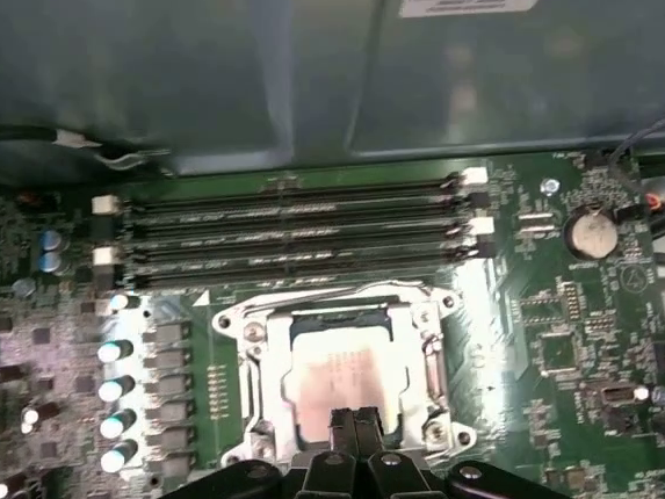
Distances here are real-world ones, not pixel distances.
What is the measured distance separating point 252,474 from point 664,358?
0.613 feet

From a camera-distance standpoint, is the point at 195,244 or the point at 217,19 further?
the point at 195,244

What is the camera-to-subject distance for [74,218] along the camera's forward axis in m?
0.194

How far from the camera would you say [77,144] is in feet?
0.513

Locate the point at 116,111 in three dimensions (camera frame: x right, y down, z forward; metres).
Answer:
(-0.067, -0.043, 0.141)

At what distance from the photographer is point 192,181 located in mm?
197

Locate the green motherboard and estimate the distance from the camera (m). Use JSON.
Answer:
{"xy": [537, 356], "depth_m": 0.197}

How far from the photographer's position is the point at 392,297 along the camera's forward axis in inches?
7.58

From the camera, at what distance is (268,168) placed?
20.0cm

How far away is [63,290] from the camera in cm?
19.0

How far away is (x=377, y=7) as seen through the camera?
3.88 inches

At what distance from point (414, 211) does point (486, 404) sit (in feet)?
0.284

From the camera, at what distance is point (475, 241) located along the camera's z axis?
0.189 meters

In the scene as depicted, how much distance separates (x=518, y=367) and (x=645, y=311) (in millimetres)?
64

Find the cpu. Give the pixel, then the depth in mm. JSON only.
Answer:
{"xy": [341, 370], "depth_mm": 184}

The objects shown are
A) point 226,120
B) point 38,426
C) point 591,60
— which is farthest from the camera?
point 38,426

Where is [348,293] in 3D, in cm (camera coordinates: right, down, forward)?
(0.7, 1.8, 19.3)

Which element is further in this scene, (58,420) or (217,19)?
(58,420)

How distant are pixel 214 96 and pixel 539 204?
14.7 centimetres

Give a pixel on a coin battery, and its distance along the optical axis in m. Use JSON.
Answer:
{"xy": [590, 233], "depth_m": 0.199}
